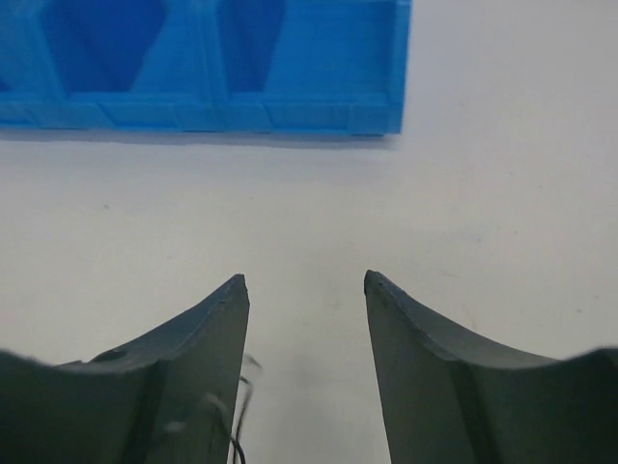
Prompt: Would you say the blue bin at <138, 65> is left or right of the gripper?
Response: left

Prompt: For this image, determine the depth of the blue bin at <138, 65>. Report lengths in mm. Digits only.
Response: 418

